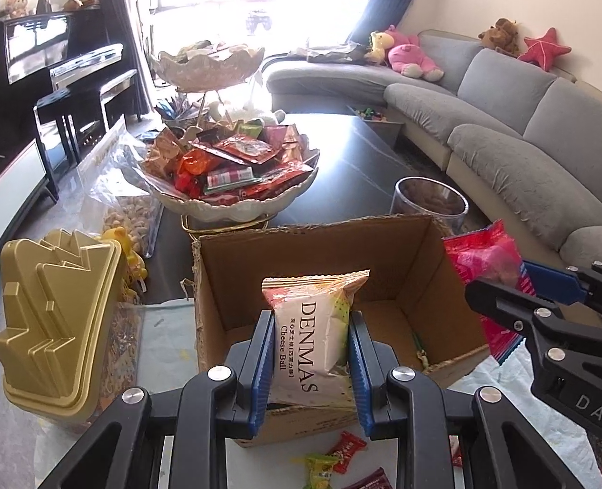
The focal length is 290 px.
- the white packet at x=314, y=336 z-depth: 97 mm.
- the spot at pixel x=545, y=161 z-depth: 876 mm.
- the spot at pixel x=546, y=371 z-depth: 66 mm.
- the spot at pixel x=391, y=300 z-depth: 362 mm.
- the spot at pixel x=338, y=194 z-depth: 555 mm.
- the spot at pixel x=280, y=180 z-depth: 392 mm.
